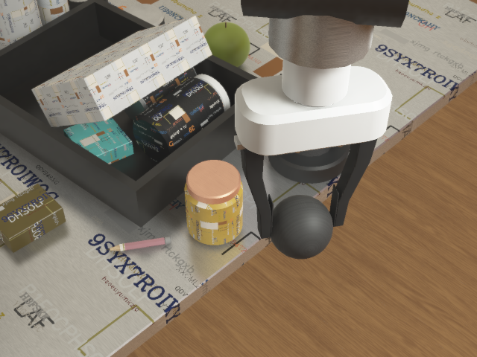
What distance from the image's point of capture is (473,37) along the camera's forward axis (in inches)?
55.30

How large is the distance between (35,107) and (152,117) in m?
0.261

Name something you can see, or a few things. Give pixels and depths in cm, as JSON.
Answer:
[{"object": "jar", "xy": [179, 116], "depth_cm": 112.0}]

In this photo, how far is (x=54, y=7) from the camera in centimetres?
132.3

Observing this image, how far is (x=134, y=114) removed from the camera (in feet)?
3.984

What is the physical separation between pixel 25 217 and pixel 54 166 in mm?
126

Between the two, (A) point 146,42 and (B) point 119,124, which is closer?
(A) point 146,42

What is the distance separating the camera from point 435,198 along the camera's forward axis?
2.067m

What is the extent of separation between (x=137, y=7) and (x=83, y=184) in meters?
0.440

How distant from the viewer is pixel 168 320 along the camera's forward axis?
0.994 metres

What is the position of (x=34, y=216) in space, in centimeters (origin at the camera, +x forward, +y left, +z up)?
(105.1, 28.3, -5.3)

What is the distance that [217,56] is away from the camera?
4.219 feet

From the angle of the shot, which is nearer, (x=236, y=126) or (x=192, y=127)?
(x=236, y=126)

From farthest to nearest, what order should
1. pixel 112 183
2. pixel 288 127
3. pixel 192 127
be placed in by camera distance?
pixel 192 127, pixel 112 183, pixel 288 127

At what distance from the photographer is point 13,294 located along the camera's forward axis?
99.6 cm

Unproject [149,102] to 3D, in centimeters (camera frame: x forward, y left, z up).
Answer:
(118.7, 14.0, 12.0)

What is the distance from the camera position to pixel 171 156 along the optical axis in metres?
1.072

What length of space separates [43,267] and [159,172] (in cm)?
20.2
